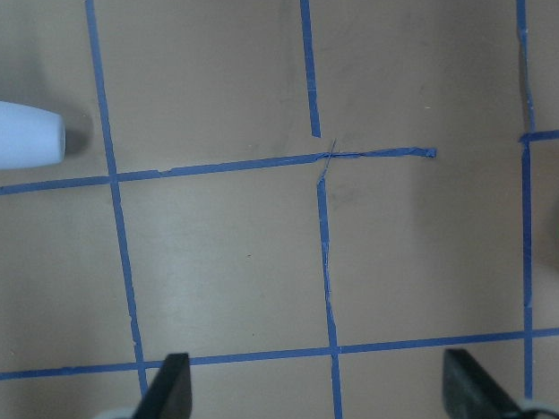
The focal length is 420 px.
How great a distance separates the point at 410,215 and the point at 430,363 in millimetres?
187

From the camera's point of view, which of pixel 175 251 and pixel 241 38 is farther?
pixel 175 251

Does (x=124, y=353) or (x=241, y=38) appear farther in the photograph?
(x=124, y=353)

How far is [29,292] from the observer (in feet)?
1.68

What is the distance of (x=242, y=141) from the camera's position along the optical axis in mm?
480

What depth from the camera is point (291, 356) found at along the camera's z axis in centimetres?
51.4

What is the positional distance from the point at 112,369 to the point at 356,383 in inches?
12.06

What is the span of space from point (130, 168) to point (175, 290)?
155 mm

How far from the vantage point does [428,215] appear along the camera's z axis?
0.48 metres

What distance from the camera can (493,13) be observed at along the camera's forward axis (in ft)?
1.49

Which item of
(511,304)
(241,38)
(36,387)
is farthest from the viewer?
(36,387)

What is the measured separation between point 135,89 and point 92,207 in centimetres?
14.7

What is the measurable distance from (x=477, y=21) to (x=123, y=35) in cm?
39.3

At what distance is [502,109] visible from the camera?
0.47 meters

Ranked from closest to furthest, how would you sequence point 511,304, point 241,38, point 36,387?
1. point 241,38
2. point 511,304
3. point 36,387

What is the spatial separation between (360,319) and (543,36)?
1.249ft

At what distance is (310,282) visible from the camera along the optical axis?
19.70 inches

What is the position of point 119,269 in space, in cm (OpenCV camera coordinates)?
(-19.4, 7.3, 50.5)

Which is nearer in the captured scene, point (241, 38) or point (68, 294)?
point (241, 38)

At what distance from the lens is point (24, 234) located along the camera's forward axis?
503mm

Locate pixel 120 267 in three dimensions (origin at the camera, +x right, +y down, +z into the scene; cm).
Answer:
(-19.3, 7.0, 50.5)

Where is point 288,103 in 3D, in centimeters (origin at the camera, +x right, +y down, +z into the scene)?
(1.1, -12.1, 47.3)

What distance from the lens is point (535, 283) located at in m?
0.49
